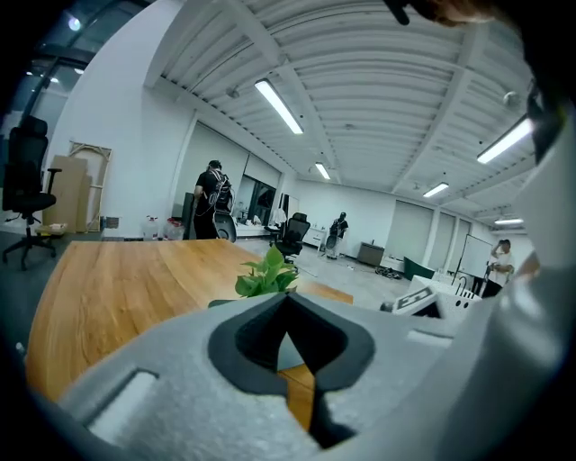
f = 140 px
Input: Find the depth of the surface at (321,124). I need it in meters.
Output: 2.150 meters.
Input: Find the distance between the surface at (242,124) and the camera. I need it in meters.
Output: 2.730 meters.
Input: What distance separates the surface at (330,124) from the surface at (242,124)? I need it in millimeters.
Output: 2072 millimeters.
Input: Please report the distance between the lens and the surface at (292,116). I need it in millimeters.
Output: 1759 millimeters.
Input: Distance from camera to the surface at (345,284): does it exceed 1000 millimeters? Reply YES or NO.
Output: YES.
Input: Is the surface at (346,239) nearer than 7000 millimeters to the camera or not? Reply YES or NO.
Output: YES.
